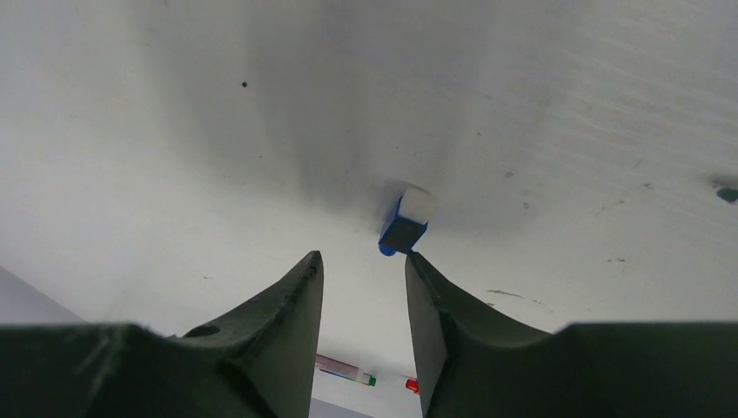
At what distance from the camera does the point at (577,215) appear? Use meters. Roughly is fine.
0.13m
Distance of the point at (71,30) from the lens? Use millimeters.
125mm
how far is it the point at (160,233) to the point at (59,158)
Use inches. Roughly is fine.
3in
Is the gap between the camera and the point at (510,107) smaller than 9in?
yes
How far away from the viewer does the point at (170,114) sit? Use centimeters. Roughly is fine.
15cm
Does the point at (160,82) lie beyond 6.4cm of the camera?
yes
